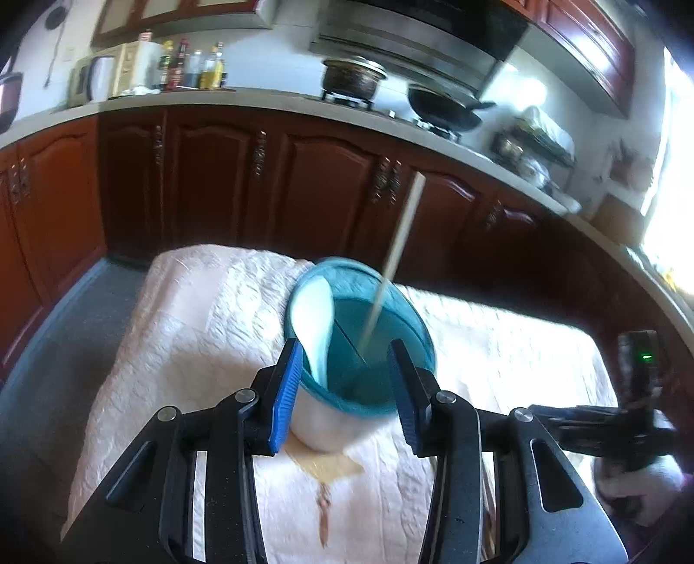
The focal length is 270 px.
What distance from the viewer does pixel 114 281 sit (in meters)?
0.887

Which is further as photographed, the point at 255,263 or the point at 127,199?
the point at 127,199

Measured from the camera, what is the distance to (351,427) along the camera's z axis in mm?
160

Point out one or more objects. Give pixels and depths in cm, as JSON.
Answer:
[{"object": "brown stain", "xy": [330, 469], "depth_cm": 20.0}, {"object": "white cup", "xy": [321, 430], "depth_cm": 17.6}, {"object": "white spoon", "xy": [315, 321], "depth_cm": 20.2}, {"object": "white quilted cloth", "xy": [208, 330], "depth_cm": 26.3}]

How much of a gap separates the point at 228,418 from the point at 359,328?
16.7 centimetres

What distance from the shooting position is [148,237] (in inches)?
35.07

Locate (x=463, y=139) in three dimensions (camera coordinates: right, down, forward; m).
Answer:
(0.640, -0.768, 1.175)

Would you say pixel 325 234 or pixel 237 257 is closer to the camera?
pixel 237 257

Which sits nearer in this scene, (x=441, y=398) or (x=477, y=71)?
(x=441, y=398)

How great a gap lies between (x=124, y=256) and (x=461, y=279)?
59.46 inches

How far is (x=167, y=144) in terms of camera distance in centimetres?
68.2

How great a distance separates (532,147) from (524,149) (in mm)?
68

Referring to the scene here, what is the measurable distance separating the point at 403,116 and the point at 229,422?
1.416 metres

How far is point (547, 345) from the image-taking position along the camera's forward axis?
0.379 m

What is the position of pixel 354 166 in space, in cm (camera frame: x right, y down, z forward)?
(3.6, -36.5, 77.6)

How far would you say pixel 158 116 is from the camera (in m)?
0.614

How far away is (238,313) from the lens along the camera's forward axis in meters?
0.287

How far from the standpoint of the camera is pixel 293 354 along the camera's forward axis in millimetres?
107
